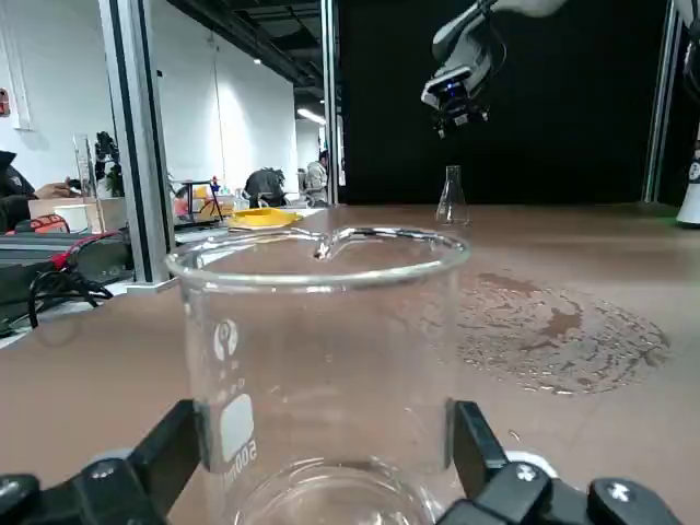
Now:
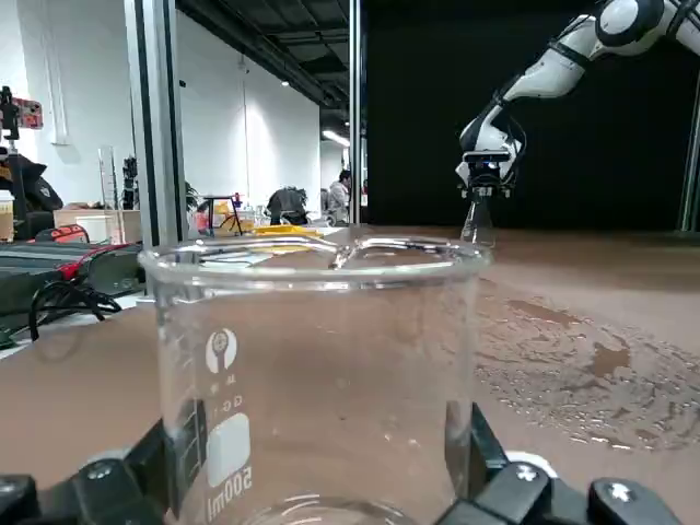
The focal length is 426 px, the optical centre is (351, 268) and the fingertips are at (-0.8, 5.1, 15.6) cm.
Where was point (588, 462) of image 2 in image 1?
[536, 407]
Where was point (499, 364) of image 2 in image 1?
[467, 330]
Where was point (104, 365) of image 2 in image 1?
[105, 348]
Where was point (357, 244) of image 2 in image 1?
[338, 232]
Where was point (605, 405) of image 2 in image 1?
[555, 360]
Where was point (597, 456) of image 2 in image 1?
[544, 402]
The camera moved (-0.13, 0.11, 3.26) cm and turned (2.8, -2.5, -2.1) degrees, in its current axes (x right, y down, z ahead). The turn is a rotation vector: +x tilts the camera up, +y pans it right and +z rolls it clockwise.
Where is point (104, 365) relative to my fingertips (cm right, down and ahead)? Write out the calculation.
Match in image 1: (105, 348)
Lens distortion: small
Corrected for the turn = (105, 348) rotated by (-2.8, 2.5, 2.1) degrees = (124, 359)
Parallax in x = 124 - 104 = 20 px
Pixels from centre = 124 - 351 = -227 px
Depth = (focal length * move right - pixels from centre * move ahead) / parallax = (426 * (-0.13) - (-227) * 3.26) / 20 = (-55.38 - (-740.02)) / 20 = 684.64 / 20 = 34.2 cm
Right of the camera ≈ -20.1 cm
Down from the camera ≈ 7.9 cm
From the fingertips = (right, down, depth) - fingertips = (-20.1, 7.9, 34.2) - (-0.8, 5.1, 15.6) = (-19.3, 2.8, 18.6) cm
Is that point where the fingertips would close? no
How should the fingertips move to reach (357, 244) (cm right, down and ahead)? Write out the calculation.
Match in image 1: (338, 232)
Lens distortion: small
Corrected for the turn = (338, 232) rotated by (-2.8, 2.5, 2.1) degrees = (358, 253)
Parallax in y = 253 - 244 = 9 px, too small to triangulate
Depth ≈ 20.5 cm
Right of the camera = (x - centre x) * depth / focal length = (357 - 351) * 20.5 / 426 = 0.3 cm
Down from the camera = (y - centre y) * depth / focal length = (244 - 268) * 20.5 / 426 = -1.2 cm
From the fingertips = (right, down, depth) - fingertips = (0.3, -1.2, 20.5) - (-0.8, 5.1, 15.6) = (1.1, -6.3, 4.9) cm
Is that point where the fingertips would close? no
